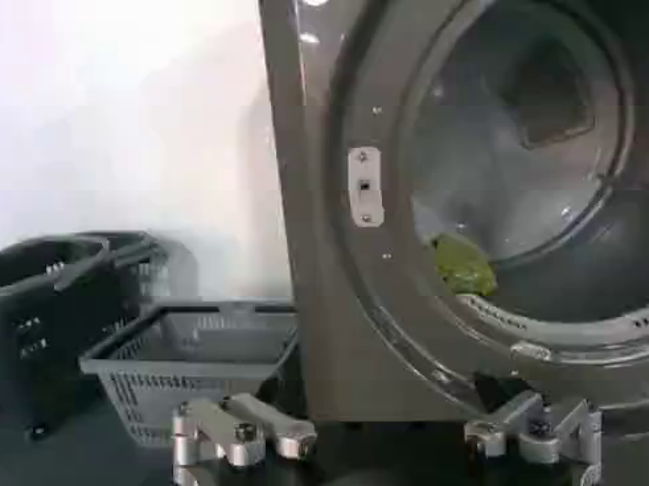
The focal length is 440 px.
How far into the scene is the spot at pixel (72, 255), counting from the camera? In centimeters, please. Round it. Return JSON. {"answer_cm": 5}
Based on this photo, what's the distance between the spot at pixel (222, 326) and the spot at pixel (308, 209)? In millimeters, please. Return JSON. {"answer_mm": 28}
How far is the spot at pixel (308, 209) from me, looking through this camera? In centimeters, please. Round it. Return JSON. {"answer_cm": 2}
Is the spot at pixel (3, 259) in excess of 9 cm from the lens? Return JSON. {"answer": false}
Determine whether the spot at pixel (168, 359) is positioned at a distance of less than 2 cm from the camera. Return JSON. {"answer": false}
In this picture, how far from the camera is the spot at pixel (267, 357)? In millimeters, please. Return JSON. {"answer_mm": 42}
